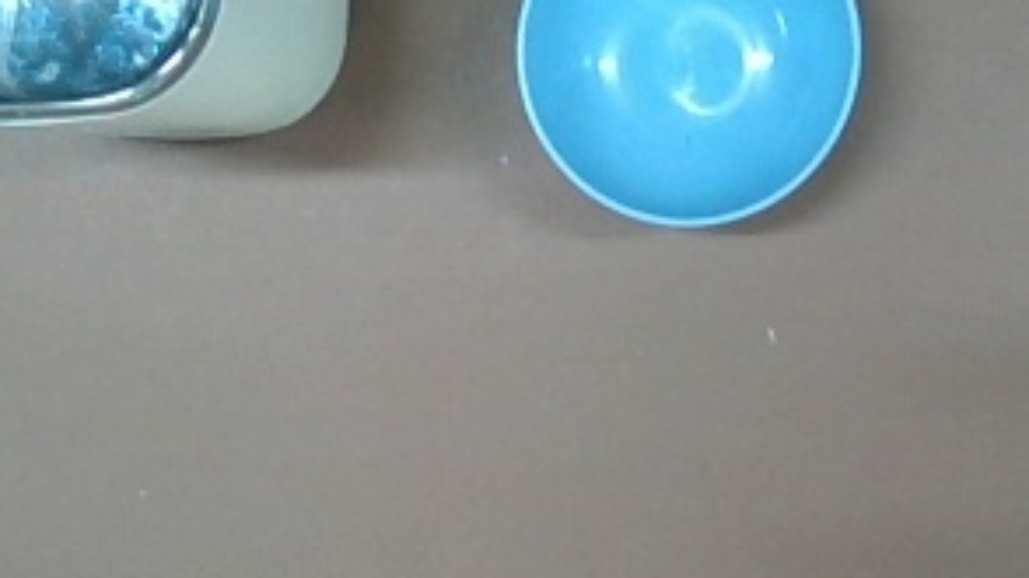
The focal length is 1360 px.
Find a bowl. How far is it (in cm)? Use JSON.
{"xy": [691, 36], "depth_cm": 57.3}
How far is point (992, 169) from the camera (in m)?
0.588
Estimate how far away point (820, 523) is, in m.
0.616
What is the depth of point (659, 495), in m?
0.617
